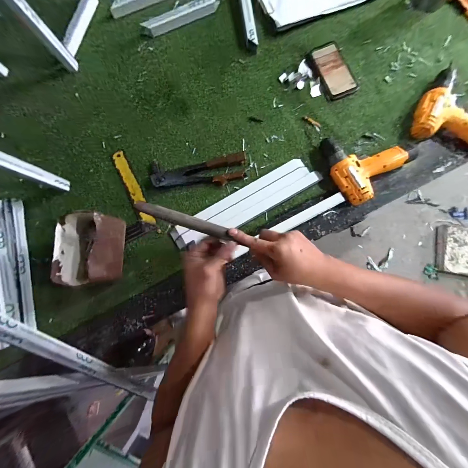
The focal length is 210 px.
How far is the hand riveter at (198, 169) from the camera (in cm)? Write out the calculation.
Edge pixels: (149, 173), (245, 162)
Actual span ~ 26.1 cm
Span in the image = sqrt((245 - 149)**2 + (173 - 162)**2) = 97 px
Distance = focal length * actual span / span in the image = 210 * 26.1 / 97 = 56.5 cm
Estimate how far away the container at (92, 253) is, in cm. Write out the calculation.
Edge pixels: (53, 248), (124, 248)
Actual span ~ 17.6 cm
Span in the image = 124 - 53 = 71 px
Distance = focal length * actual span / span in the image = 210 * 17.6 / 71 = 52.1 cm
